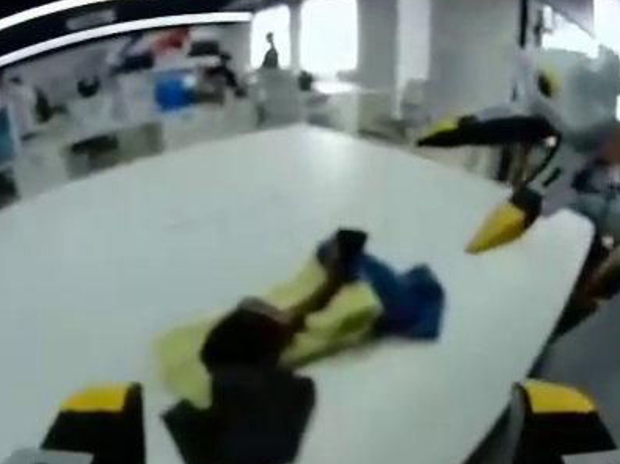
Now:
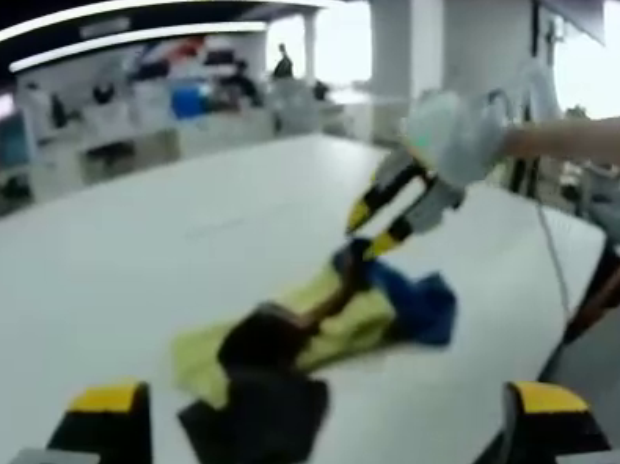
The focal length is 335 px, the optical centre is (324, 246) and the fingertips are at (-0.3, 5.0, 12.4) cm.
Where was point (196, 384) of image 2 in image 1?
[180, 384]
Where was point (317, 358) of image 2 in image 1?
[303, 354]
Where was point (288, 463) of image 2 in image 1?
out of view
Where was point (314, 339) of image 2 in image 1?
[299, 335]
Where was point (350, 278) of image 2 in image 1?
[336, 271]
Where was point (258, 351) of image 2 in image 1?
[240, 349]
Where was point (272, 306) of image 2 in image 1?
[254, 303]
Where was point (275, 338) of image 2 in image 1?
[258, 335]
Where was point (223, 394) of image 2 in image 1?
[207, 393]
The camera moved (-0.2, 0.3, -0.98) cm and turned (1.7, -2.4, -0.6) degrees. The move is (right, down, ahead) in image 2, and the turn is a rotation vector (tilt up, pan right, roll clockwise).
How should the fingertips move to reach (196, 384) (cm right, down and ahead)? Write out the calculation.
Same point in image 1: (180, 384)
Lens distortion: too large to triangulate
Estimated depth: about 30.6 cm
Right of the camera: about -13.2 cm
Down from the camera: about 14.3 cm
From the fingertips = (right, down, depth) - fingertips = (-13.2, 14.3, 30.6) - (-0.3, 5.0, 12.4) = (-12.9, 9.3, 18.2) cm
Between the fingers? no
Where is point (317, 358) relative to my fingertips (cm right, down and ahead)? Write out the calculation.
Same point in image 1: (303, 354)
Lens distortion: small
Corrected for the turn = (303, 354) rotated by (-1.7, 2.4, 0.6) degrees = (316, 365)
Disparity in y = 365 - 358 = 7 px, too small to triangulate
Estimated depth: about 33.1 cm
Right of the camera: about -0.7 cm
Down from the camera: about 11.5 cm
From the fingertips = (right, down, depth) - fingertips = (-0.7, 11.5, 33.1) - (-0.3, 5.0, 12.4) = (-0.4, 6.5, 20.7) cm
Between the fingers? no
